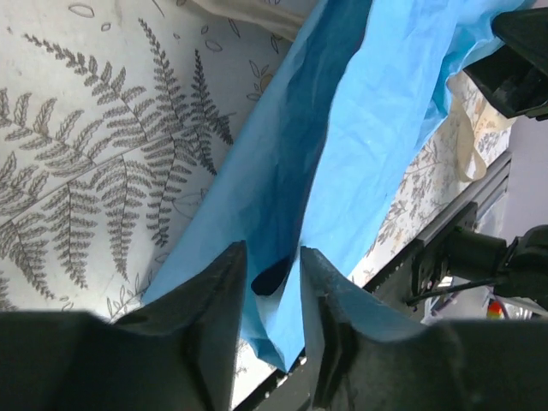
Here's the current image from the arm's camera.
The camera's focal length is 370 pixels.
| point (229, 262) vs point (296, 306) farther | Point (296, 306) |
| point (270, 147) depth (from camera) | 168 millimetres |
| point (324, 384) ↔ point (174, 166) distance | 128 millimetres |
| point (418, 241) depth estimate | 428 millimetres |
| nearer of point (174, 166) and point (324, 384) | Point (324, 384) |
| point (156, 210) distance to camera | 173 millimetres |
